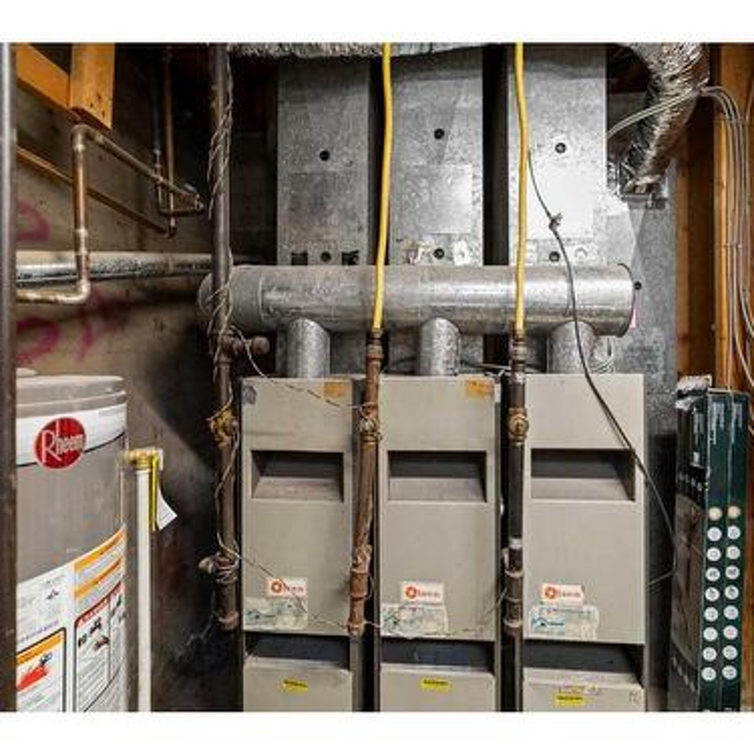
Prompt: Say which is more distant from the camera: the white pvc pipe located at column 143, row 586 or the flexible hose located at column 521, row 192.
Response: the flexible hose

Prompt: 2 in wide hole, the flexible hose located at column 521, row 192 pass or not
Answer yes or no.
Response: yes

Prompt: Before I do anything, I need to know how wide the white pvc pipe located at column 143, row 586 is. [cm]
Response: 3.0 cm

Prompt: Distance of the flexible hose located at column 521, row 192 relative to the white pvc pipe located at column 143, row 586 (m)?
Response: 1.298 m

